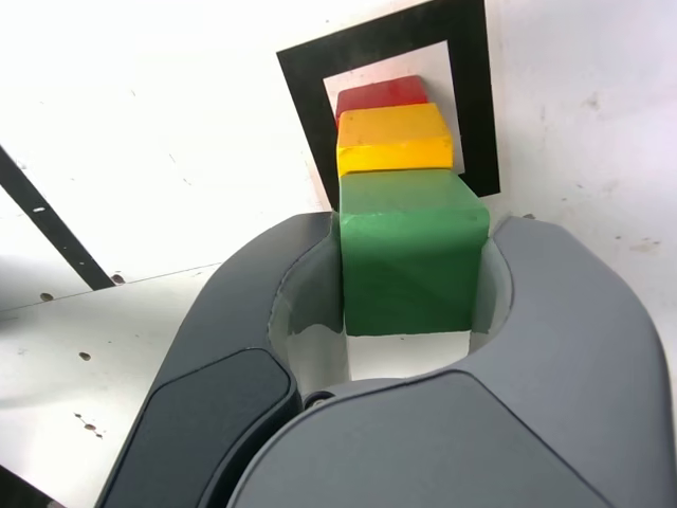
How far is the green cube at pixel 408,259 from me, looking through this camera?
A. 105 millimetres B. 185 millimetres
A
Depth estimate for pixel 386,122, please.
A. 153 millimetres B. 329 millimetres
A
Find the distance between the red cube at pixel 379,96 and the camera.
A. 100 millimetres B. 26 millimetres C. 51 millimetres D. 195 millimetres
D
Would you say the yellow cube at pixel 395,137 or the straight black tape strip at pixel 49,216 is farther from the camera?
A. the straight black tape strip B. the yellow cube
A
If you measured from the camera, would pixel 396,71 or pixel 157,332 be closer?
A. pixel 157,332 B. pixel 396,71
B
Camera distance of pixel 252,230?
A. 263 millimetres B. 613 millimetres C. 401 millimetres D. 936 millimetres
A
Tell me how far into the scene pixel 86,356 sits, measured from the camera.
A. 347 millimetres B. 193 millimetres C. 108 millimetres D. 624 millimetres
A
